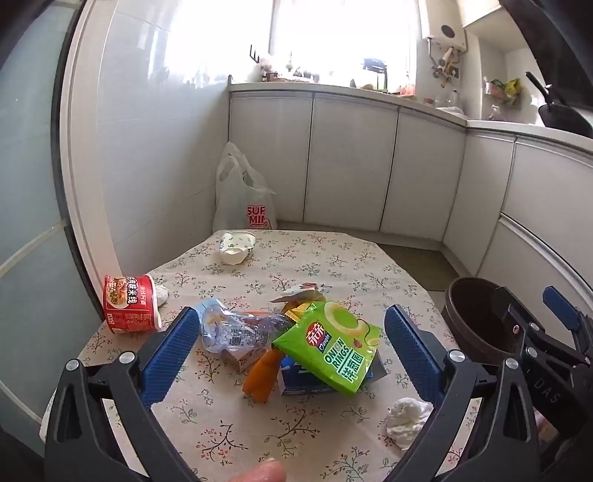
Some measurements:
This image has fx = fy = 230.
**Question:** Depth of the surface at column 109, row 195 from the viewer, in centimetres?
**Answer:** Approximately 39.6 centimetres

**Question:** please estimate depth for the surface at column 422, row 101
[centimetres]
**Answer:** Approximately 119.3 centimetres

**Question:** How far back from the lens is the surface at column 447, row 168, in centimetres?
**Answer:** Approximately 91.8 centimetres

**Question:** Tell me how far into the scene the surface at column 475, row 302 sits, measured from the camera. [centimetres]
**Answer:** Approximately 42.7 centimetres

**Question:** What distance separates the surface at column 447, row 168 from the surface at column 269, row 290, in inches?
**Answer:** Approximately 42.4 inches

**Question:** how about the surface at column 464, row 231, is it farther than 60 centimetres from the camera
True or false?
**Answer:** True

